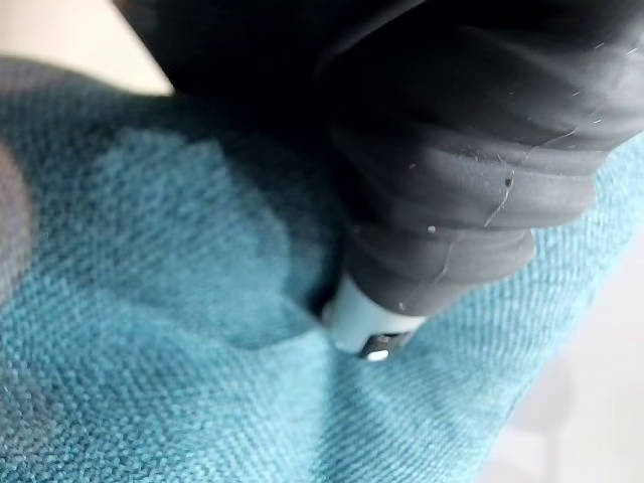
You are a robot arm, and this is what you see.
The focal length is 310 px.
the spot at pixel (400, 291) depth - 6 cm
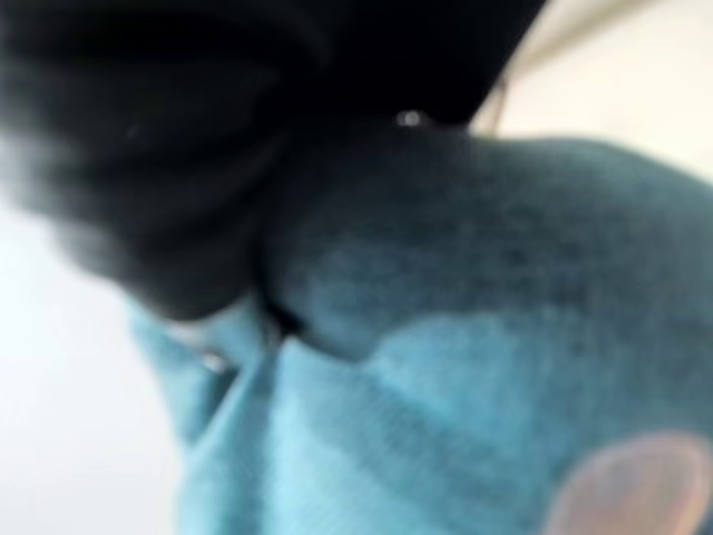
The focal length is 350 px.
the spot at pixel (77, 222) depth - 6 cm
